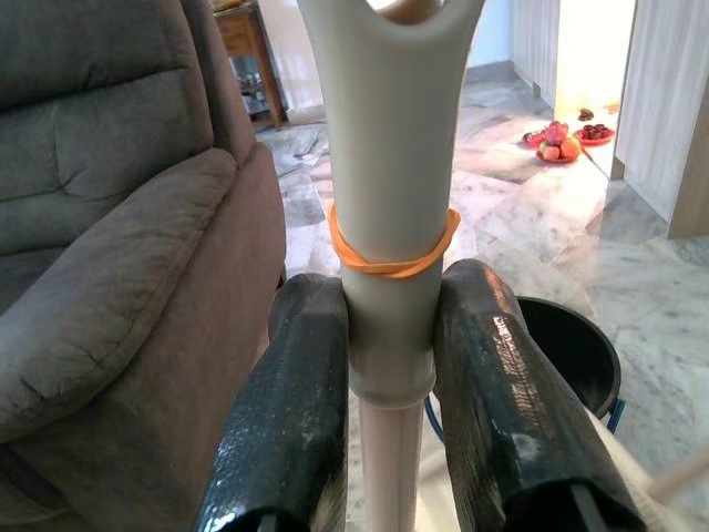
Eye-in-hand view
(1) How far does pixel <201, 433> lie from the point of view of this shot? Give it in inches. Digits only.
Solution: 29.3
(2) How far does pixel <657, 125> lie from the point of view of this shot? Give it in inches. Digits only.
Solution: 48.8
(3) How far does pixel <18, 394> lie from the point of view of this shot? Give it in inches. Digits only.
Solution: 20.3
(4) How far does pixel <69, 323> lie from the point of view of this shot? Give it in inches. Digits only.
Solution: 22.0
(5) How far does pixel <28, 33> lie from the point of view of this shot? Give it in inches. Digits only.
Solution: 34.3
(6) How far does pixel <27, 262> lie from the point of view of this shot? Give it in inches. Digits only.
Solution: 38.2
